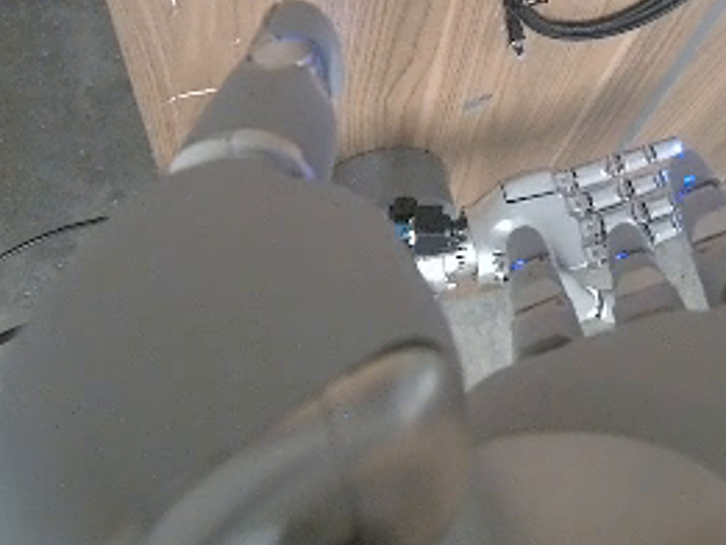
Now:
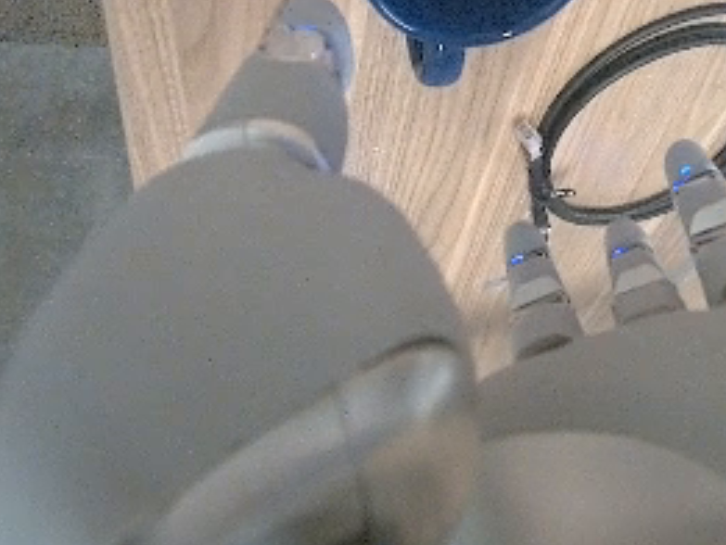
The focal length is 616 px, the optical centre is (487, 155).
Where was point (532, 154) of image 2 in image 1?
out of view
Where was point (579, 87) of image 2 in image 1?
out of view
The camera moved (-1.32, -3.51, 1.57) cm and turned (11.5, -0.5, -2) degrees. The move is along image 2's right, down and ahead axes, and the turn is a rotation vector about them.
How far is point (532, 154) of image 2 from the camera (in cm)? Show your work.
Same point in image 1: out of view, so can't triangulate
Depth ≈ 39.9 cm
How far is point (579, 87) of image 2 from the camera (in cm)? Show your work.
Same point in image 1: out of view, so can't triangulate
Depth ≈ 38.7 cm
